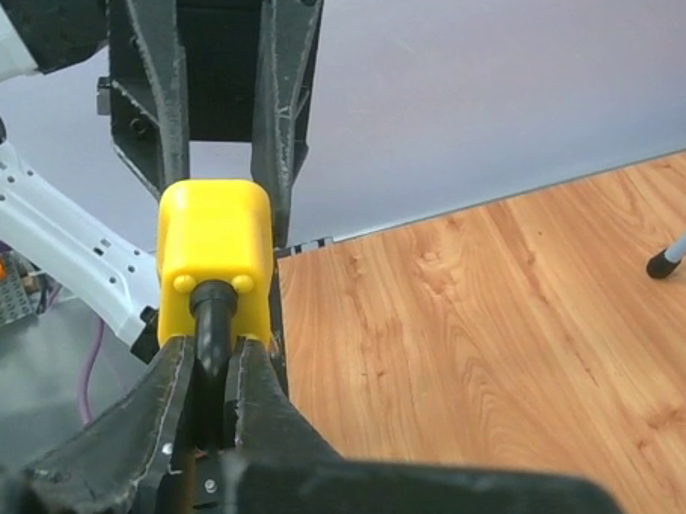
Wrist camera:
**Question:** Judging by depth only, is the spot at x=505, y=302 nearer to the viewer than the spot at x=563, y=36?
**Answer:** yep

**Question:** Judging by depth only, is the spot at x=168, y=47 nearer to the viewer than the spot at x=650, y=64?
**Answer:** yep

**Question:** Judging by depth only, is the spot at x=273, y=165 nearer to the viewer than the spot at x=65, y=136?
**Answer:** yep

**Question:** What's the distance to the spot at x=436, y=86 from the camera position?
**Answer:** 30.3 in

